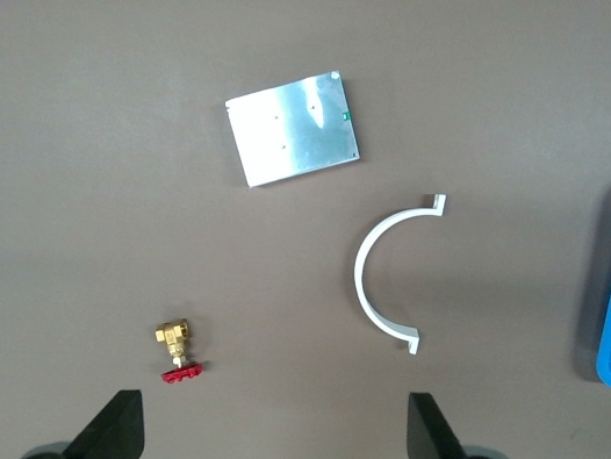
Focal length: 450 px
lens-to-point (x=170, y=285) distance: 23 in.
lens-to-point (x=301, y=79) distance: 21 in.
lens-to-point (x=493, y=366) distance: 23 in.
